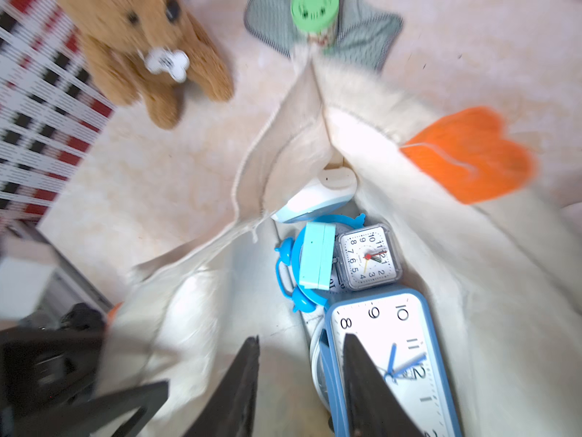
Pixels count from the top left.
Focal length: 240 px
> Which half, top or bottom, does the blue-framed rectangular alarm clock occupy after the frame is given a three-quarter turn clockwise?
top
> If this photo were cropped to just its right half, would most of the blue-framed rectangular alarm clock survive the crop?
yes
